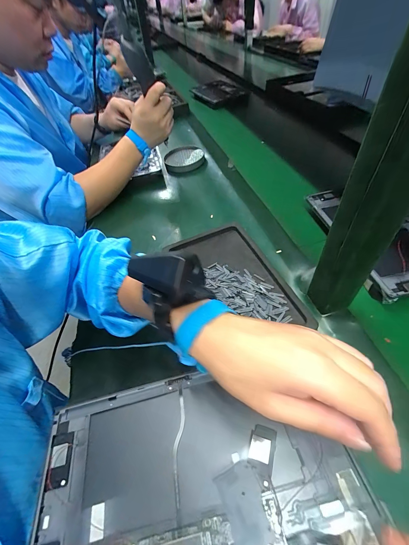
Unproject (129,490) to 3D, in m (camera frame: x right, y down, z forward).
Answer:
(-0.062, 0.179, 0.203)

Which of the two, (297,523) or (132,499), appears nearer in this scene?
(297,523)

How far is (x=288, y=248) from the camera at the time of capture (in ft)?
1.420

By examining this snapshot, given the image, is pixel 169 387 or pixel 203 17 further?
pixel 203 17

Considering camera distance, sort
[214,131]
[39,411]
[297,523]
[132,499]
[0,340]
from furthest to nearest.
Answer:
[214,131] > [39,411] > [0,340] > [132,499] > [297,523]

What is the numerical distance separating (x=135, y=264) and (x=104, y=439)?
0.168m

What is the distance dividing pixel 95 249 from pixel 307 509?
0.976 feet

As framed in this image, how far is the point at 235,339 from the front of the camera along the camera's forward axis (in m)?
0.175

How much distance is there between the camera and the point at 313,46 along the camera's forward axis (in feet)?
4.097

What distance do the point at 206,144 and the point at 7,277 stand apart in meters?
0.716

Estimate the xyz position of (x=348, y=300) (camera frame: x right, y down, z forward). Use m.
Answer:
(0.174, 0.034, 0.299)

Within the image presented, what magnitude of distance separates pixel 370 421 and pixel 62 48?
153.2 centimetres

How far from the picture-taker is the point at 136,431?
0.762ft

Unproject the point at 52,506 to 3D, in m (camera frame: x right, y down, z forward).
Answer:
(-0.124, 0.192, 0.202)

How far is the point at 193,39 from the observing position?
1.998 metres

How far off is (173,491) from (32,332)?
0.208 metres

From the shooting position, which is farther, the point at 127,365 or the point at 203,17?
the point at 203,17

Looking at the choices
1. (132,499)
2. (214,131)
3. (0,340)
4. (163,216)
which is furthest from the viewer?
(214,131)

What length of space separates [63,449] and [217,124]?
104.3cm

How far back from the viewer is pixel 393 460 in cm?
14.4

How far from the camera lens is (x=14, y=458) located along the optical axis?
0.694ft

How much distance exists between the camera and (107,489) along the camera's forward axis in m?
0.206

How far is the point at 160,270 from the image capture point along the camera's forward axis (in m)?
0.193
